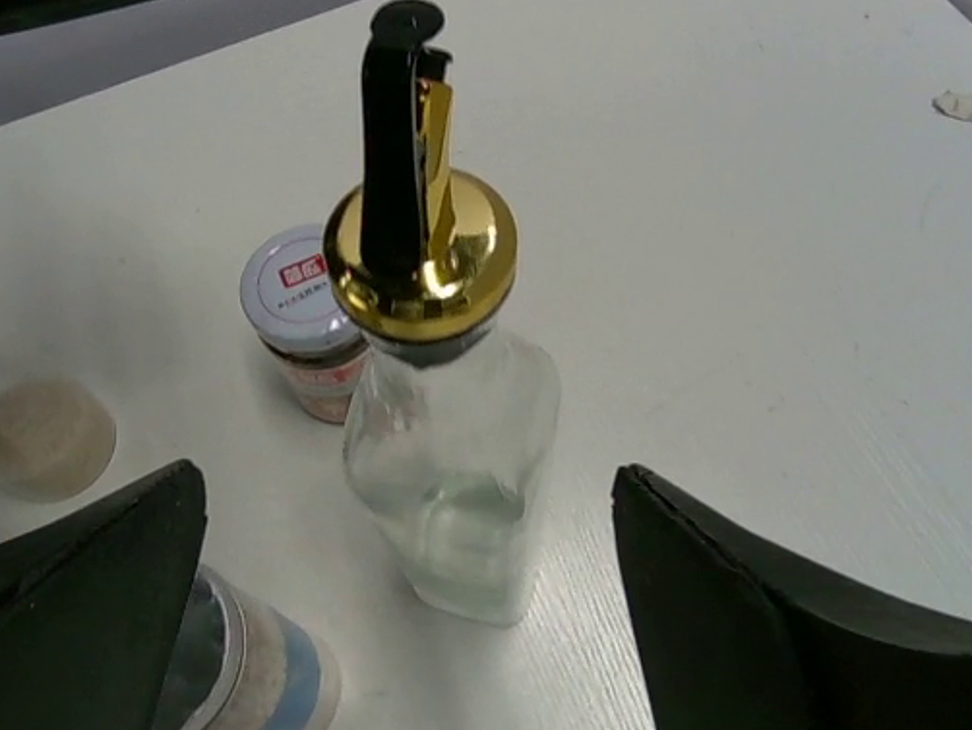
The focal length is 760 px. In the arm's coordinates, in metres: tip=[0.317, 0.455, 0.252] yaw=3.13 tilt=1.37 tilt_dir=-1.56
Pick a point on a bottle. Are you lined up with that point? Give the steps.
Bottle: pixel (450, 454)
Going straight down, the gripper lands at: (466, 663)
Gap right in the image ≈ 0.006 m, ignoring height (the point only appears left of the landing spot because of the viewpoint)
Gap up in the image ≈ 0.021 m
Image right, in the arm's axes = (cos(yaw), sin(yaw)) = (cos(3.13), sin(3.13)) = (-1.000, 0.012)
Image up, in the arm's axes = (-sin(yaw), cos(yaw)) = (-0.012, -1.000)
Move = gap right × image right + gap up × image up = 0.006 × (-1.000, 0.012) + 0.021 × (-0.012, -1.000) = (-0.006, -0.021) m
Target = tip + move = (0.317, 0.455) + (-0.006, -0.021) = (0.311, 0.434) m
Length of the move = √((-0.006)² + (-0.021)²) = 0.022 m
Lined up (within 0.02 m)? 0.022 ≥ 0.02, so no
